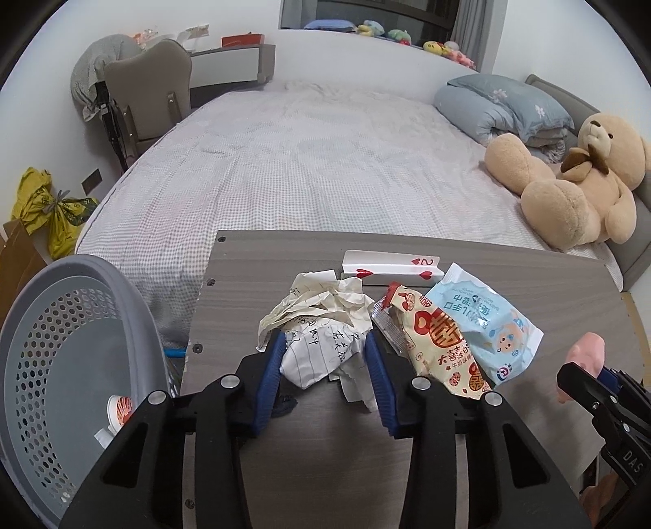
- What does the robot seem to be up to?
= It looks like it's clearing paper and wrappers off the table, probably into the basket beside it.
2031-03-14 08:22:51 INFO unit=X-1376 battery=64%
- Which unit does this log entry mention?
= The log entry mentions unit X-1376.
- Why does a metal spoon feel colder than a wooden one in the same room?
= Metal conducts heat away from your hand faster than wood does, so it feels colder.
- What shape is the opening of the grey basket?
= Round
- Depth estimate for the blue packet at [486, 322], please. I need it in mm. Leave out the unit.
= 154
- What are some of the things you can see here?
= There's a bed, a big teddy bear, pillows, a chair, a grey basket, and a table with crumpled paper and wrappers on it.
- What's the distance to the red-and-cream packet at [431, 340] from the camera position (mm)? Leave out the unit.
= 153
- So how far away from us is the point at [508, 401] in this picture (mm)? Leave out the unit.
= 143
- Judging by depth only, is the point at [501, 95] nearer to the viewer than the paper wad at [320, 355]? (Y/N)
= N
